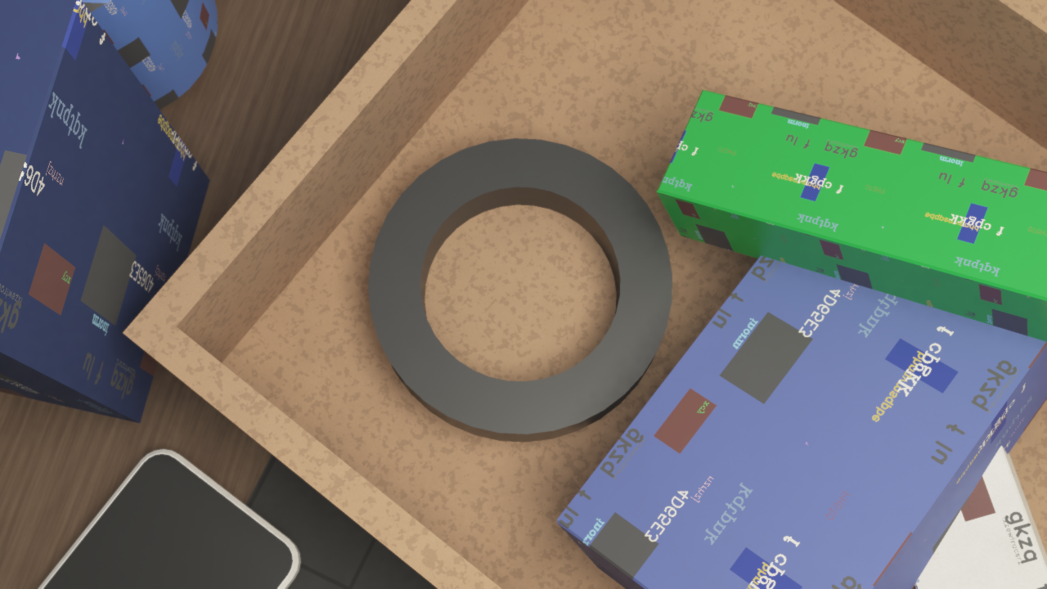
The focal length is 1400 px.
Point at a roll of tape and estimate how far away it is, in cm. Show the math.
Location: (493, 187)
Edge pixels: (454, 154), (589, 424)
Span in the image = sqrt((589 - 454)**2 + (424 - 154)**2) = 302 px
Physical span ~ 11.7 cm
Depth = focal length * physical span / span in the image = 1400 * 11.7 / 302 = 54.2 cm
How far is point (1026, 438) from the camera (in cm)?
54.1
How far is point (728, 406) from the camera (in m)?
0.48
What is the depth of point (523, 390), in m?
0.52
